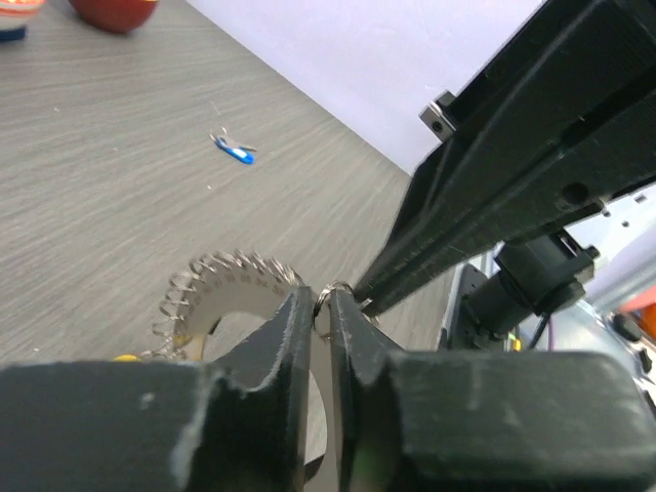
**Question:** what's the real distance point (374, 76) to point (478, 42)
Round it. Say it as you would aloud.
**Answer:** seven inches

**Question:** How far apart, point to point, are point (18, 111) and point (588, 361)? Round it. Say it as you would aloud.
**Answer:** seventeen inches

**Question:** Camera-to-point (162, 72) range? Round it. Say it as you would aloud.
**Answer:** twenty inches

**Question:** What is the Euclidean distance between point (162, 72) and point (50, 227)? Round it. Say it as you would aloud.
**Answer:** twelve inches

